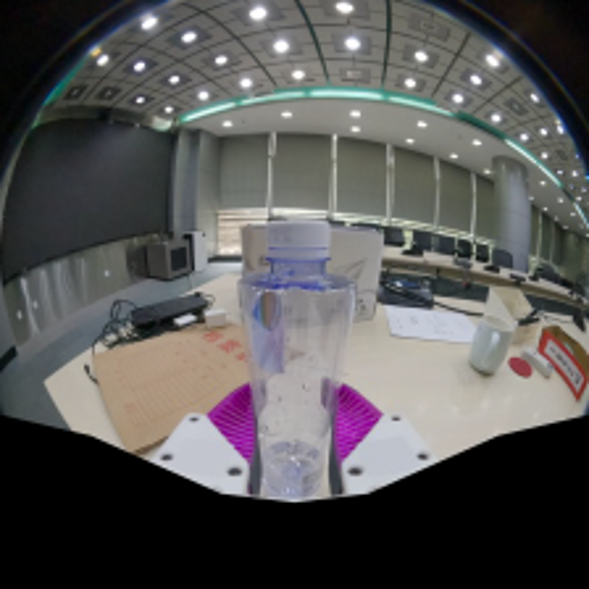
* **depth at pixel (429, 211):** 478 centimetres
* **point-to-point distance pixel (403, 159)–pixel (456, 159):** 150 centimetres
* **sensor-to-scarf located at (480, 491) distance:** not found
